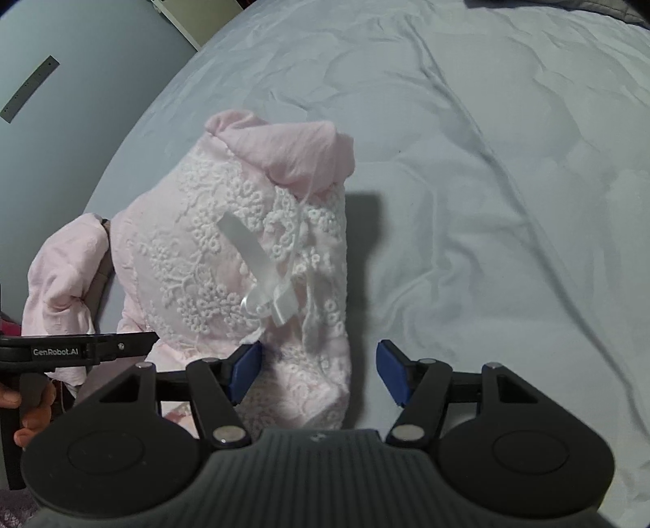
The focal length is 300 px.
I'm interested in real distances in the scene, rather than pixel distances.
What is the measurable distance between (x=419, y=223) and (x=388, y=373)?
0.114 metres

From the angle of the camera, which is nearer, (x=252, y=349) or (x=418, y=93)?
(x=252, y=349)

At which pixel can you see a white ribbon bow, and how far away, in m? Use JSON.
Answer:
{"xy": [264, 297], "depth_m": 0.128}

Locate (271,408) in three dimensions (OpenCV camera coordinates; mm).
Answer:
(-23, 61, 127)

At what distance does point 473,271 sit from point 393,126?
145mm

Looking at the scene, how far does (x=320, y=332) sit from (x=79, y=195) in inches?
63.45

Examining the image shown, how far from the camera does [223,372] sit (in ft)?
0.310

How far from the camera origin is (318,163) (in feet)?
0.450

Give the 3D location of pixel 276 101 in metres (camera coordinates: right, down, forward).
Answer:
(-0.058, -0.217, 0.343)

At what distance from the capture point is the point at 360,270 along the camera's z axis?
19.8 cm

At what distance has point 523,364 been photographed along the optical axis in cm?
13.4

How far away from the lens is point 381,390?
16.0cm

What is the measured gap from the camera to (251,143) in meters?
0.142

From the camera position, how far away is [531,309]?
0.466ft

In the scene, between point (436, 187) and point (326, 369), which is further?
point (436, 187)

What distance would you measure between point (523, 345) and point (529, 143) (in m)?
0.152

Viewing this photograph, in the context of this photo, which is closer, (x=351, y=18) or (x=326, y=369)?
(x=326, y=369)

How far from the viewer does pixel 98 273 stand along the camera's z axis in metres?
0.333
